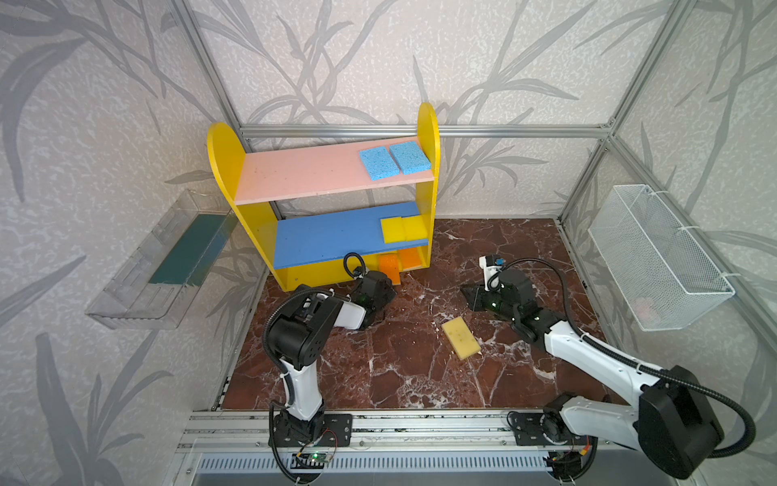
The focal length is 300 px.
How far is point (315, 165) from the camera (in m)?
0.799
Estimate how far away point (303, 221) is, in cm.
102.1
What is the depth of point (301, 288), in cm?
56.6
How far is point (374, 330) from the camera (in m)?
0.926
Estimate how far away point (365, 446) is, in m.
0.737
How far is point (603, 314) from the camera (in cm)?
101.4
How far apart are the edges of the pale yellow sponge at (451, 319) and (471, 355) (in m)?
0.116
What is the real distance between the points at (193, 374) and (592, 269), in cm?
131.7
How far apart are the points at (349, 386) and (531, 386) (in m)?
0.506
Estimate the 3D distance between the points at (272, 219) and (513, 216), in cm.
95.2
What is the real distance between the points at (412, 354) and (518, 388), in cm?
30.5
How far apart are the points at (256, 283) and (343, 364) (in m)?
0.477
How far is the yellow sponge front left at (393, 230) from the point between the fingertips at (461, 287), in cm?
28.7
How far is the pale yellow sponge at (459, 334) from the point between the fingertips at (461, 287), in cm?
15.9
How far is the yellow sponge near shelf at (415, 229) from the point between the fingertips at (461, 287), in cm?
24.8
